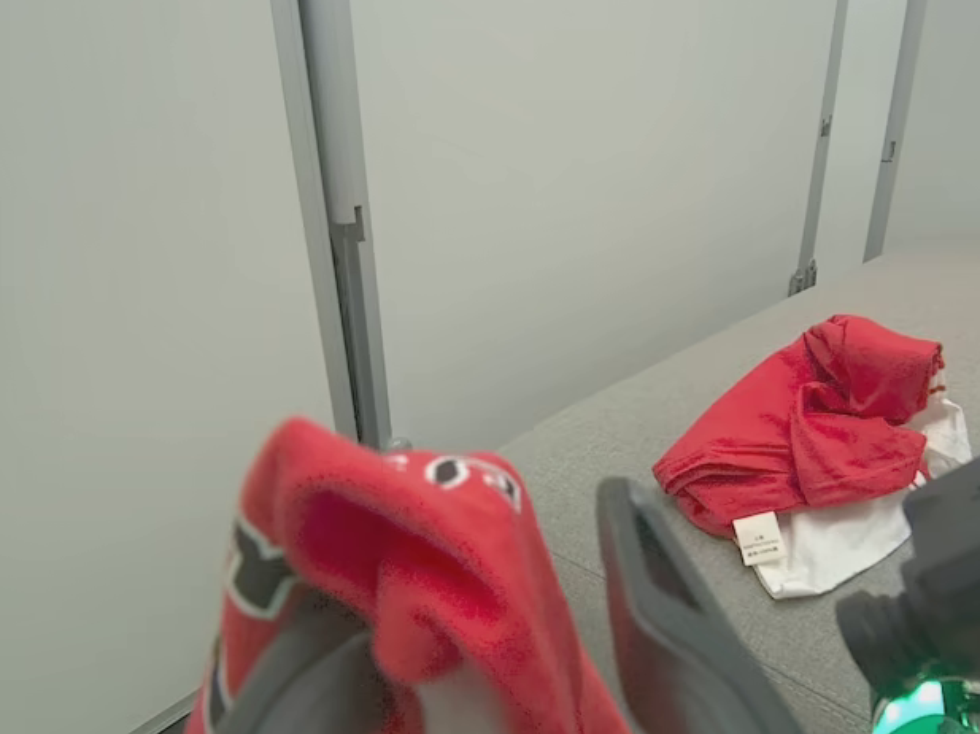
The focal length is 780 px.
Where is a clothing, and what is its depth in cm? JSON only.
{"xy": [798, 442], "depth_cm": 47.5}
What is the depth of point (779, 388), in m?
0.520
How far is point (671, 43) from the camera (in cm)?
102.2
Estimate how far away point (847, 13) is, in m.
1.326
